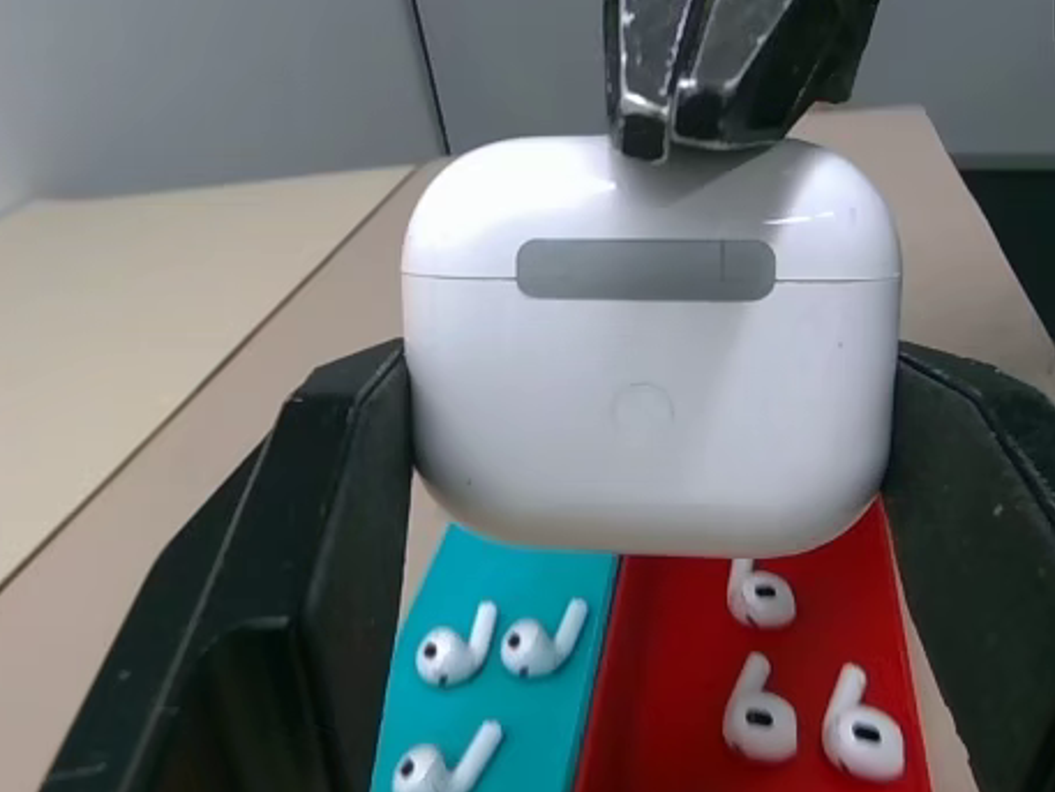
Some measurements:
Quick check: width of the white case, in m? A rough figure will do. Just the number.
0.05
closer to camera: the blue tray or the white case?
white case
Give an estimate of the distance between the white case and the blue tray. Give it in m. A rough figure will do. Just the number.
0.17
